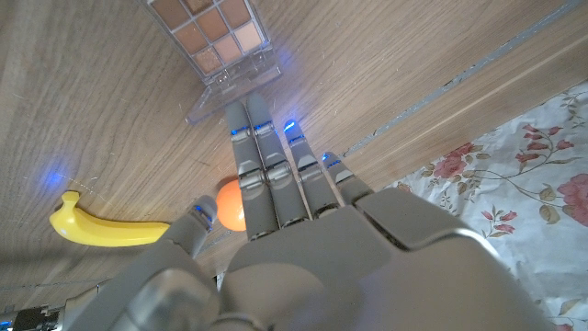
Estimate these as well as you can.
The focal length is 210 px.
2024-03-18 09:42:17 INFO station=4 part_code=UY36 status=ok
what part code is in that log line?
the part code is UY36.
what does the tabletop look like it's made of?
wood or wood-look laminate
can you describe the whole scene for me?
a grey robotic hand with blue-lit fingers is reaching over a wood-grain surface. there's an open makeup palette, a yellow banana and a round orange object partly hidden by the hand. a white fabric with a red and pink floral print is off to the right.
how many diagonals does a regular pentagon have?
a regular pentagon has five diagonals.
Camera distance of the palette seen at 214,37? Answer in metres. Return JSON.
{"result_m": 0.159}
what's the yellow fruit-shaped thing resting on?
the banana is resting on the wood-grain surface.
